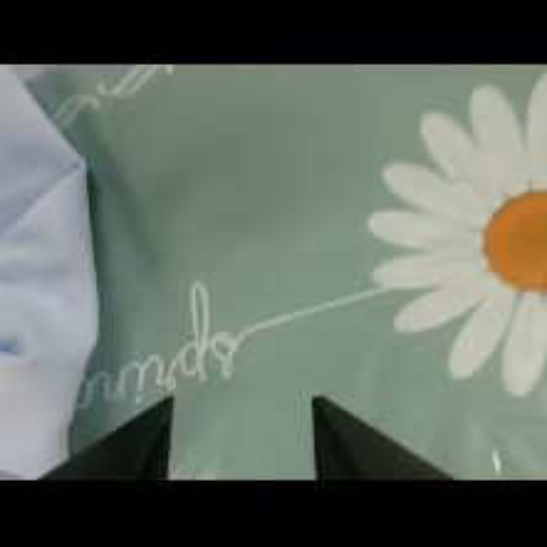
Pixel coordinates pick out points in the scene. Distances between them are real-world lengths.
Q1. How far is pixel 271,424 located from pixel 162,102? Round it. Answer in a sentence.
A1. In the real scene, pixel 271,424 and pixel 162,102 are separated by 15cm, point to point.

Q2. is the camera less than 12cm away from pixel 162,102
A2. no

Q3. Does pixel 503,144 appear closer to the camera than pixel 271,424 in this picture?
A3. yes

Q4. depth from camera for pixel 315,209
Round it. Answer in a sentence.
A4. The depth of pixel 315,209 is 24cm.

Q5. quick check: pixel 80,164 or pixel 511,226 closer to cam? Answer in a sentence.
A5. Comparing pixel 80,164 and pixel 511,226, the smaller distance from the camera belongs to pixel 511,226.

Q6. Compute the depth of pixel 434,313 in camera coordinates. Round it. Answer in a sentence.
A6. The camera is separated from pixel 434,313 by 23cm.

